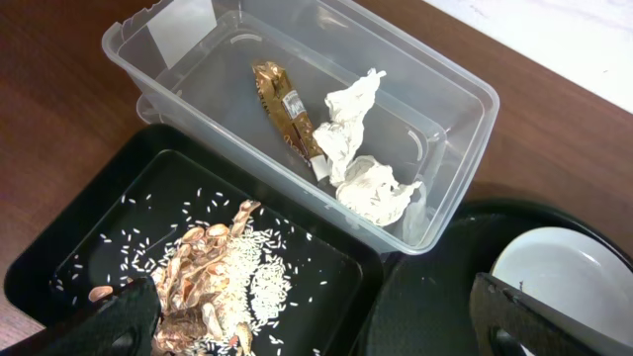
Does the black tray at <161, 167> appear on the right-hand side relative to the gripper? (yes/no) No
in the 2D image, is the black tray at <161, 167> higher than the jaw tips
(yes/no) Yes.
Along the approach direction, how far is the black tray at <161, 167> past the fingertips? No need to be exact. That'd be 233 millimetres.
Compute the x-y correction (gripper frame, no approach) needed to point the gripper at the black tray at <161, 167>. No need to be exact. Move the gripper 161 millimetres to the left and 64 millimetres down.
